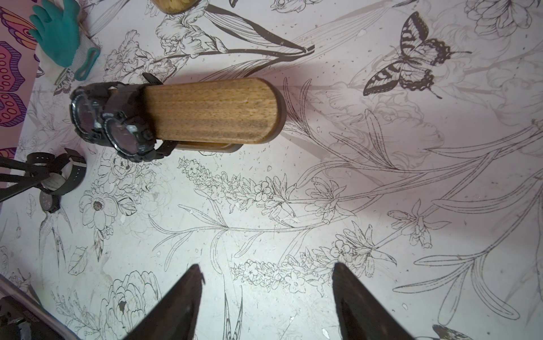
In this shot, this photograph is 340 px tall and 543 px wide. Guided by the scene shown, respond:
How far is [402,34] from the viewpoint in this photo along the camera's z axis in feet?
0.648

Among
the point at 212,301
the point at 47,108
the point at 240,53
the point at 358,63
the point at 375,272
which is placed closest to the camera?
the point at 375,272

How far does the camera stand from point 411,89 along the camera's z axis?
18.9cm

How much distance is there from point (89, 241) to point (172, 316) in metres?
0.366

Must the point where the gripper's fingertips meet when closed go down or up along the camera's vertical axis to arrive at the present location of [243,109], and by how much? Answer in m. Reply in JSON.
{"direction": "up", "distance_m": 0.093}

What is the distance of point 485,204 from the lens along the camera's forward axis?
16.0 cm

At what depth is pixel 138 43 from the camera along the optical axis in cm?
34.0

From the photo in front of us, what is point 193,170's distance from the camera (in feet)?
0.868

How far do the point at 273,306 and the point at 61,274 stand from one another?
38.5cm

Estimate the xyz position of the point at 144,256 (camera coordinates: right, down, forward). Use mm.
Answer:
(-176, 120, 274)

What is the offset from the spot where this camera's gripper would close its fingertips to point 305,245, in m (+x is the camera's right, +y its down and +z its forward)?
(0.040, 0.028, 0.108)

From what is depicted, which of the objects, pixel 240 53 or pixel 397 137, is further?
pixel 240 53

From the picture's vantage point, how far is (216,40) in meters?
0.280

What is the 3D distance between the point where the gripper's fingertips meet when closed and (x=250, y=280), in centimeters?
14.2

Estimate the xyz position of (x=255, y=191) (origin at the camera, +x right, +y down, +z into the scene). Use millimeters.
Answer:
(-13, 28, 230)

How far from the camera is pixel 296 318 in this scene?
196mm

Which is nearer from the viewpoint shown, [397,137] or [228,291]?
[397,137]

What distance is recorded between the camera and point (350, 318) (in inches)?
3.21

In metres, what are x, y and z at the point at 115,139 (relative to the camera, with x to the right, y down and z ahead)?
(-0.151, -0.026, 0.191)

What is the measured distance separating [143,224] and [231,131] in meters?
0.225

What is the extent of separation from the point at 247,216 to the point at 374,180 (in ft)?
0.469

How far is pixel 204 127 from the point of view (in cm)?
16.6

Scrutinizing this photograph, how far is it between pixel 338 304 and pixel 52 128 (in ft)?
1.931

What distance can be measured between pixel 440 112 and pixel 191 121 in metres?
0.230

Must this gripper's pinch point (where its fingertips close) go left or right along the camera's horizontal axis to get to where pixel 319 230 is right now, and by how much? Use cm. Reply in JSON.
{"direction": "right", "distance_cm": 5.5}

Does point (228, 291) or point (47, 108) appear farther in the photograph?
point (47, 108)

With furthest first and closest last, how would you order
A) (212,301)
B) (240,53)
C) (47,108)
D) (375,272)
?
1. (47,108)
2. (240,53)
3. (212,301)
4. (375,272)
